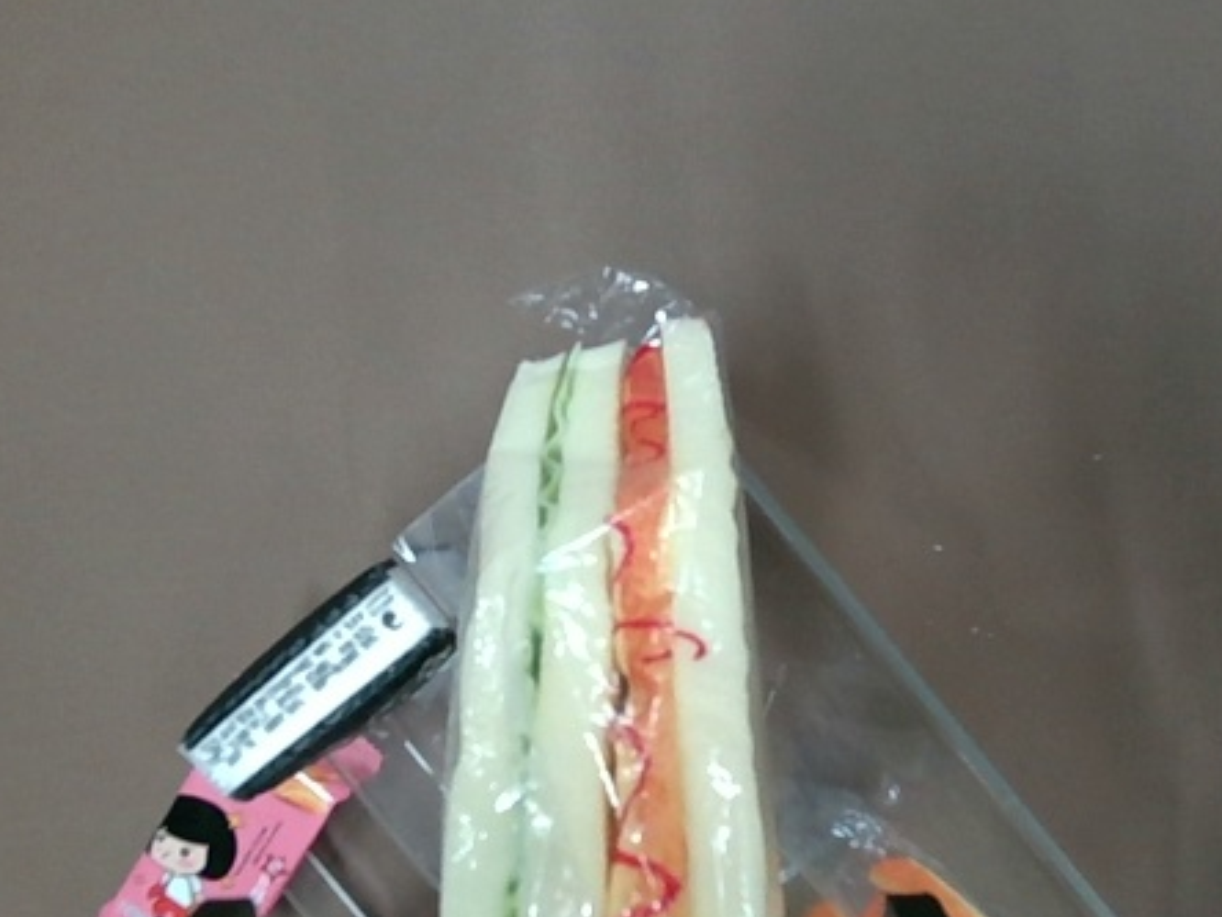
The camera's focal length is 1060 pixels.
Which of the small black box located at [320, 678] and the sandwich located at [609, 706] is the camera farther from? the small black box
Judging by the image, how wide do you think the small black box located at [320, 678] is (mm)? about 30 millimeters
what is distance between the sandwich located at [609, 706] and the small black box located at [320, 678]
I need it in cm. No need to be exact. about 12 centimeters
